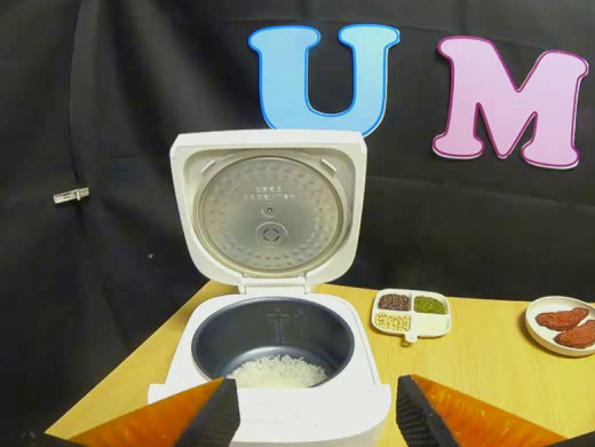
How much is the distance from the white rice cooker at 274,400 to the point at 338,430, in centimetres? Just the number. 6.6
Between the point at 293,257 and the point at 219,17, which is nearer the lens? point at 293,257
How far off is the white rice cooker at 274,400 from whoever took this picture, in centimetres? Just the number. 29.4
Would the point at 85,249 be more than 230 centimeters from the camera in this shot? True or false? false
